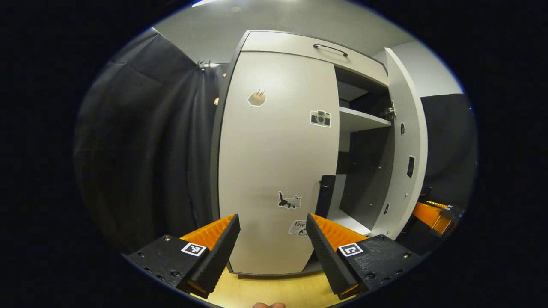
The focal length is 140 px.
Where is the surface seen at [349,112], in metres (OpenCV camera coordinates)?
(0.210, -0.136, 0.317)

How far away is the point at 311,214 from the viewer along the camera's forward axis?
0.139 meters

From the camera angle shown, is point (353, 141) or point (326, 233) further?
point (353, 141)

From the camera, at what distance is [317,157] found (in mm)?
272

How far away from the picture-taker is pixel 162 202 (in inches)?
19.94

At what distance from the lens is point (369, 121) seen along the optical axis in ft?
1.147

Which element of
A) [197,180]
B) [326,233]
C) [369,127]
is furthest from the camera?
[197,180]

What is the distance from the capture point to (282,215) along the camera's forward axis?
274mm

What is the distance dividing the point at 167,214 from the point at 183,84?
0.862 meters

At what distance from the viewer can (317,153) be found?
271 millimetres

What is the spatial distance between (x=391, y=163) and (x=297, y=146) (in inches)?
13.66

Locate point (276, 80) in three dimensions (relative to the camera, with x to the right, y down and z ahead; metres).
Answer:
(0.006, -0.187, 0.257)

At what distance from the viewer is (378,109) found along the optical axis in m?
0.375

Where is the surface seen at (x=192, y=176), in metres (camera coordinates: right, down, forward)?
(-0.525, 0.144, 0.763)

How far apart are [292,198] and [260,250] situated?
19.4cm

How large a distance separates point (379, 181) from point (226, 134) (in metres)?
0.507

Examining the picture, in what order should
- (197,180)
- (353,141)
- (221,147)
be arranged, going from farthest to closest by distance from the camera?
(197,180), (353,141), (221,147)

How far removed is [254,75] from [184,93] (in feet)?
2.241

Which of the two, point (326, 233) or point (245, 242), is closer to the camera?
point (326, 233)

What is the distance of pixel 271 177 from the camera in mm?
267

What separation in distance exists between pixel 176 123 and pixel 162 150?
20.1 centimetres

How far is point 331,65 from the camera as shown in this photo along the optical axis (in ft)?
0.866

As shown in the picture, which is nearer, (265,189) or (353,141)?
(265,189)
